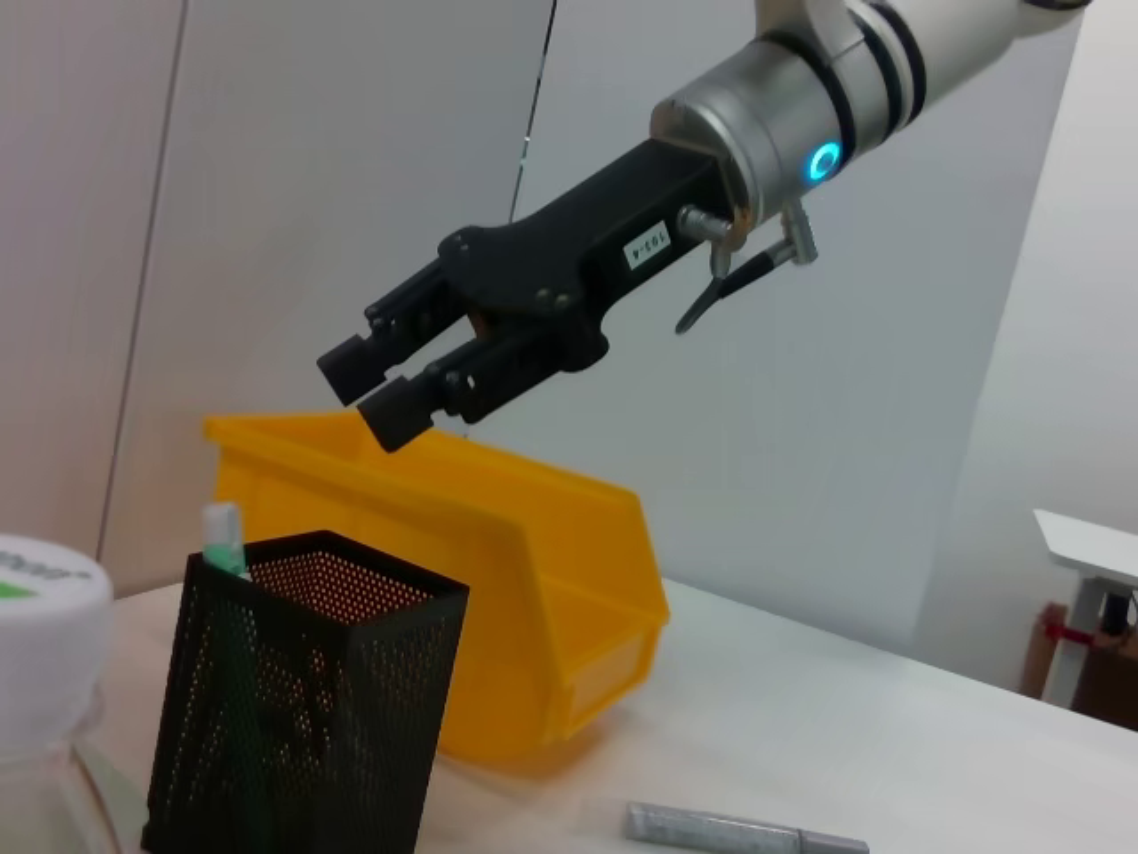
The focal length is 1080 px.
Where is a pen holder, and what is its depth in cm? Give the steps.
Location: (310, 680)
Edges: (167, 680), (439, 726)
Size in the image = sqrt((439 - 167)^2 + (726 - 680)^2) = 276 px
True size ≈ 9.5 cm
Distance from the camera = focal length * true size / size in the image = 1080 * 9.5 / 276 = 37.2 cm
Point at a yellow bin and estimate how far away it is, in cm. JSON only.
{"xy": [530, 662], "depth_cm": 46.2}
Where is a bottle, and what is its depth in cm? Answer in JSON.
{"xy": [54, 588], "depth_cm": 13.8}
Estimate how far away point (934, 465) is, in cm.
79.9
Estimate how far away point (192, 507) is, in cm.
63.7
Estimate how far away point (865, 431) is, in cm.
81.2
